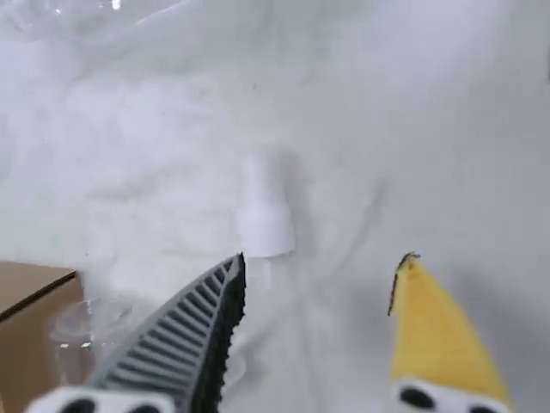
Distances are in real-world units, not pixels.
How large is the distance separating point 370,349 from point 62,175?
17.3cm

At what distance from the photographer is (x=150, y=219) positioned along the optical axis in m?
0.190

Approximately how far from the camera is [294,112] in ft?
0.528

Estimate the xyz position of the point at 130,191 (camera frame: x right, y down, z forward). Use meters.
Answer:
(-0.071, -0.008, 0.189)

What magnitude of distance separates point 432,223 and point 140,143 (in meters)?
0.134

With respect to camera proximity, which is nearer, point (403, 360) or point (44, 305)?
point (403, 360)

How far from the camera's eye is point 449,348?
8.8 centimetres

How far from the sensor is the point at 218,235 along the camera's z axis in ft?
0.601

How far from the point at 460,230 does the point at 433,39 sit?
0.243ft

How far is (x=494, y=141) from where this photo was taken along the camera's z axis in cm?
14.6

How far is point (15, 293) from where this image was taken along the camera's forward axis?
0.182 m

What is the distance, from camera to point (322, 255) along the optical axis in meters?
0.173

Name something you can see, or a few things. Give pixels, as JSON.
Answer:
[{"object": "clear bottle", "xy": [86, 331]}]

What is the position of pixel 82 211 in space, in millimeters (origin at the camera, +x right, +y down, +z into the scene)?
(-99, 1, 199)

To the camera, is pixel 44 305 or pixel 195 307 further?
pixel 44 305

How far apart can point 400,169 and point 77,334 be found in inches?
6.76

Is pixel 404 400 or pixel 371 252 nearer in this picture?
pixel 404 400

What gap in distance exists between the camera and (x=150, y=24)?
0.166 meters
